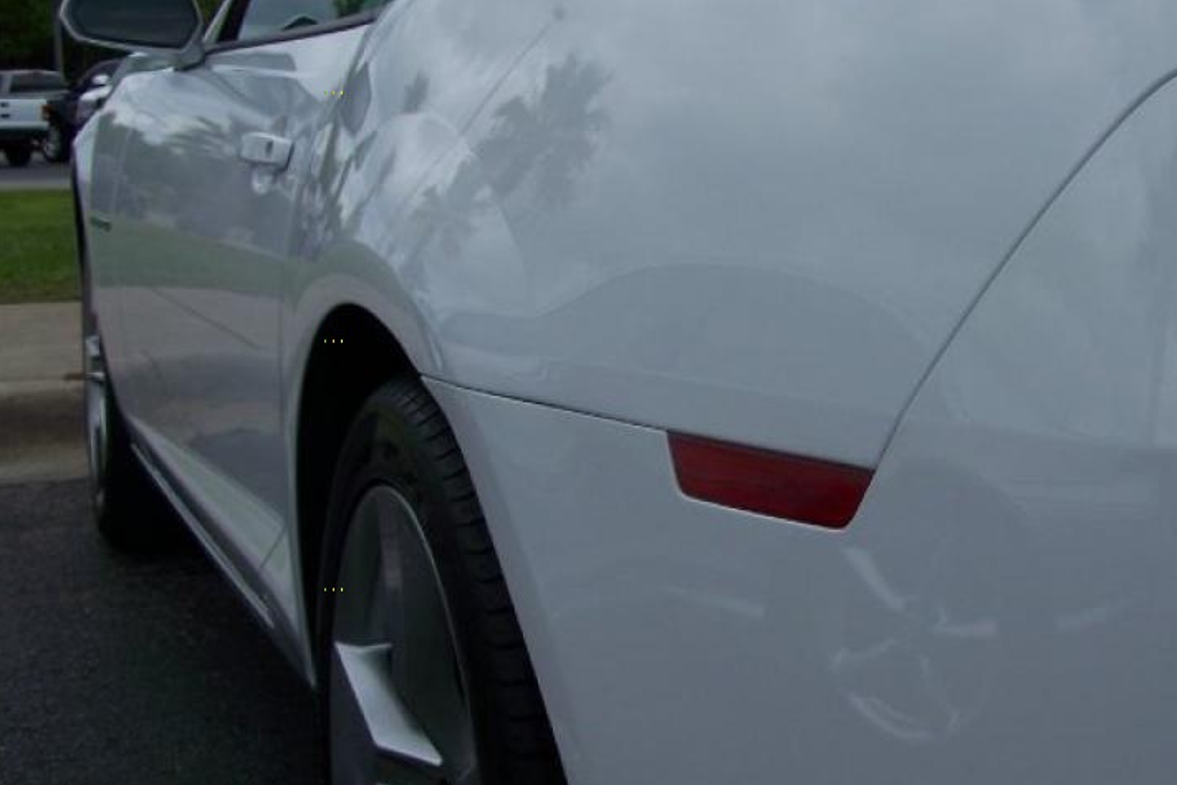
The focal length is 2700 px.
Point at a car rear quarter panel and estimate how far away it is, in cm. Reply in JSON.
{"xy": [807, 118], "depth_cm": 227.1}
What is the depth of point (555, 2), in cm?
256.1
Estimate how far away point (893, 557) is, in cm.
217.6
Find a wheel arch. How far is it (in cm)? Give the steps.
Location: (328, 421)
Edges: (307, 653), (358, 307)
Size in pixels = √((358 - 307)² + (653 - 307)²) = 350 px
Physical size ≈ 39.1 cm
Depth = focal length × physical size / size in pixels = 2700 × 39.1 / 350 = 301.6 cm
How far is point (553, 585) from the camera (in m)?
2.40
